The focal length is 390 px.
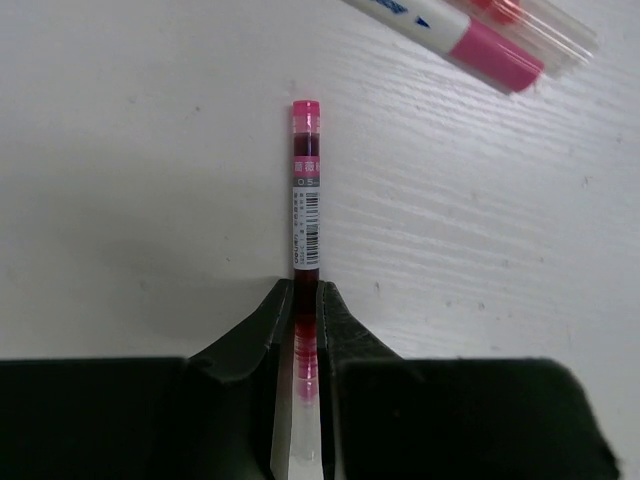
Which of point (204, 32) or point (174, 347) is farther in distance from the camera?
point (174, 347)

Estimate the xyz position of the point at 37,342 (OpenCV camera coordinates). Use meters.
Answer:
(-0.111, 0.038, 0.151)

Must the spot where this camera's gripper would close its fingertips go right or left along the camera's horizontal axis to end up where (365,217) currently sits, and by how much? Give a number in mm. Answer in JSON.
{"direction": "right", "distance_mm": 22}

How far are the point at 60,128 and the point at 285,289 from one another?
97 mm

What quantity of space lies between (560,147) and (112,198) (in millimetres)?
166

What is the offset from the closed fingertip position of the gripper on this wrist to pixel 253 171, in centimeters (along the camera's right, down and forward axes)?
(-1.9, -4.3, -0.8)

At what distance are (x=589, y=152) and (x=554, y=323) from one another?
0.069 m

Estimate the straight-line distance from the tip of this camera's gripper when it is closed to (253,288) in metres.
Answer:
0.021

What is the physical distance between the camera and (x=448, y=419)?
31 mm

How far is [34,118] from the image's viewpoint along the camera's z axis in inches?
5.28

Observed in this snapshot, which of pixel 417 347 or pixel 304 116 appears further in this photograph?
pixel 417 347

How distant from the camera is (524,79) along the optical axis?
0.445 ft

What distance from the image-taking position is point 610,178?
0.148 metres

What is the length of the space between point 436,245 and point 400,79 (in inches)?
2.45

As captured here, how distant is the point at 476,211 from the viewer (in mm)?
148

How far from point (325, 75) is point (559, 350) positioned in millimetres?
145

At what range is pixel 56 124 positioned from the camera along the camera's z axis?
0.135m

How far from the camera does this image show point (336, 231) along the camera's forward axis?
0.147 meters

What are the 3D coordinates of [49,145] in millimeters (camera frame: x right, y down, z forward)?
(-96, -35, 136)

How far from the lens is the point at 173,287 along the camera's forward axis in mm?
149

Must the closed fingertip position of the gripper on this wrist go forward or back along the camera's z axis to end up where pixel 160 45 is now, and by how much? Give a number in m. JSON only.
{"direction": "back", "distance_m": 0.018}

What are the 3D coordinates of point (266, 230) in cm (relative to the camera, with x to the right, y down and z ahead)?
(-2.1, -0.6, 14.6)

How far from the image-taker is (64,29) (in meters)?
0.129

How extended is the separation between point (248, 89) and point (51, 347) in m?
0.125
